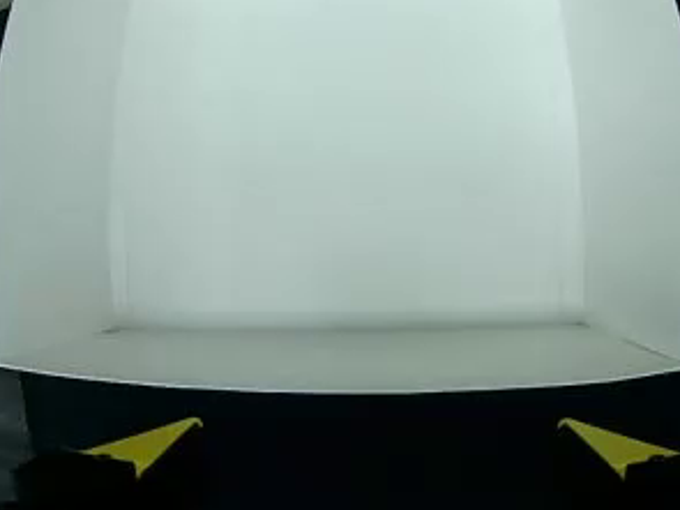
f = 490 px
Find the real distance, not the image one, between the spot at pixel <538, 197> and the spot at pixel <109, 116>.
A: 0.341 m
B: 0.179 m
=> A
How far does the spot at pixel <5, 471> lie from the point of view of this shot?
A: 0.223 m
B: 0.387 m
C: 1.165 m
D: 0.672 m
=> B
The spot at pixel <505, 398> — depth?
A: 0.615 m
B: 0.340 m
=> B
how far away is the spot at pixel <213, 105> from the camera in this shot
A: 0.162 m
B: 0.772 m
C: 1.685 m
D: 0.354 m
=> D
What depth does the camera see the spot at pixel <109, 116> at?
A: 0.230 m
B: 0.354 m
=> B
